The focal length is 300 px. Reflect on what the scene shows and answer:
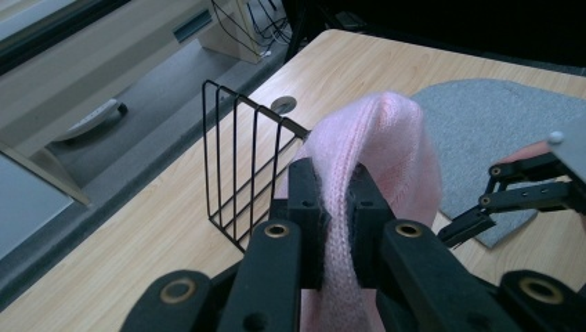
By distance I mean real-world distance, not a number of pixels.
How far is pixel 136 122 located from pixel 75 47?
1.950ft

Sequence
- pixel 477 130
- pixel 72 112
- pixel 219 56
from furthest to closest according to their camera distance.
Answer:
pixel 219 56
pixel 72 112
pixel 477 130

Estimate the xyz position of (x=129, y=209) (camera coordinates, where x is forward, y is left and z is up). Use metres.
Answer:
(0.477, 0.263, -0.069)

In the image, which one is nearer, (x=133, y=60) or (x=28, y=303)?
(x=28, y=303)

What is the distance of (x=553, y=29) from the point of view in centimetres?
107.4

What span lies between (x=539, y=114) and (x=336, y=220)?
462 mm

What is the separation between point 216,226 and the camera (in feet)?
1.36

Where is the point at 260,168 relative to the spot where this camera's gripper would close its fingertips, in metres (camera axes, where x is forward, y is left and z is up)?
(0.353, 0.061, 0.004)

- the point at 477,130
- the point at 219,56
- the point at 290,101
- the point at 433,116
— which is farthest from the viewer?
the point at 219,56

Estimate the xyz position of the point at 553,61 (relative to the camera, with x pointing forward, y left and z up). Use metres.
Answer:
(1.147, -1.002, 0.403)

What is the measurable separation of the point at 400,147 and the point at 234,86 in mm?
1639

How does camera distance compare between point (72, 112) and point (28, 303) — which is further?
point (72, 112)

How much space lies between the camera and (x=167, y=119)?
1.61m

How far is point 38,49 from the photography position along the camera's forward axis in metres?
0.77

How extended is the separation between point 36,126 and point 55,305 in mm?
1018

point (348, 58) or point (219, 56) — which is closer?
point (348, 58)

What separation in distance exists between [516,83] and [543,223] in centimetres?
23.3

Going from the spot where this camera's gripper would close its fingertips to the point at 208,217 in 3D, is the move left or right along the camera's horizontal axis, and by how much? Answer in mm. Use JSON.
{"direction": "left", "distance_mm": 132}

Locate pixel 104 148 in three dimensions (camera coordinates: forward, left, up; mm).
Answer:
(1580, 1004, 92)

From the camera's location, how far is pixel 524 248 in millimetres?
313

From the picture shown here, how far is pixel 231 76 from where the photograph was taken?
1734mm

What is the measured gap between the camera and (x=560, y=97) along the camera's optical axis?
0.41 metres

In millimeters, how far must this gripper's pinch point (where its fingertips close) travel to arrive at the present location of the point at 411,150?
45

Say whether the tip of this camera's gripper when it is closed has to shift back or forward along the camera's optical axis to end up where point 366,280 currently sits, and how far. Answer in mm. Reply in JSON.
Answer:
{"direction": "back", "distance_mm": 31}

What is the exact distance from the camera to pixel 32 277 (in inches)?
46.15

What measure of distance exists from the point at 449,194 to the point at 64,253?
1.44 meters

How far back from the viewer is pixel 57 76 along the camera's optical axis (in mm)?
1099
